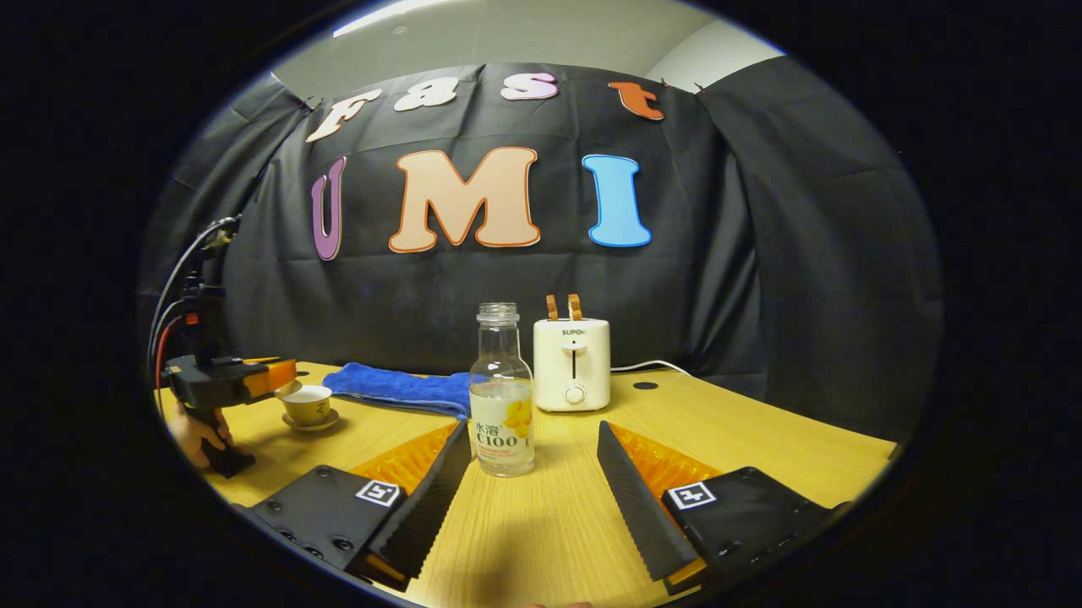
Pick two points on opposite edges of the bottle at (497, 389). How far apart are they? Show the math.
Actual size ≈ 6.1 cm
Edge pixels: (469, 390), (532, 388)
Apparent size = √((532 − 469)² + (390 − 388)²) = 63 px
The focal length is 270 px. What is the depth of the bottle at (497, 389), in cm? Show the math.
Depth = focal length × actual size ÷ apparent size = 270 × 6.1 ÷ 63 = 26.1 cm
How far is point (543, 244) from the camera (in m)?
0.65
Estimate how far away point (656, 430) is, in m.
0.34
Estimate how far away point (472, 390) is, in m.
0.25
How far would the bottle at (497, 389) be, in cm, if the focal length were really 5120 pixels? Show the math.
Depth = focal length × actual size ÷ apparent size = 5120 × 6.1 ÷ 63 = 495.7 cm
